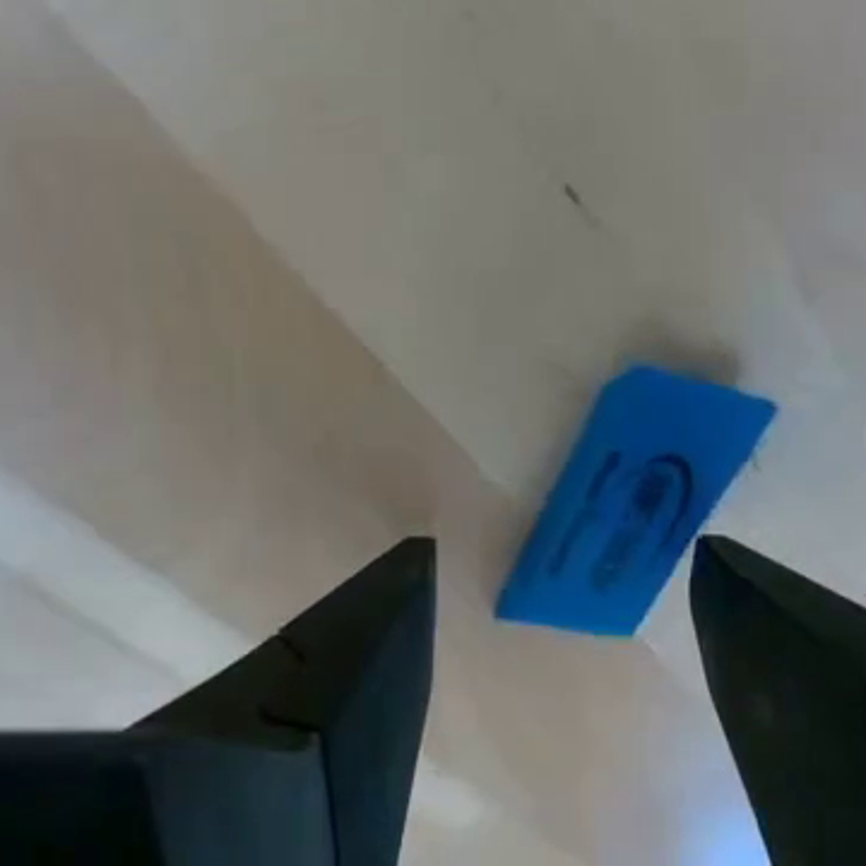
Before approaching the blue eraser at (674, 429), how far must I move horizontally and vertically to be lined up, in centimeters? right: 1.4, then up: 2.2
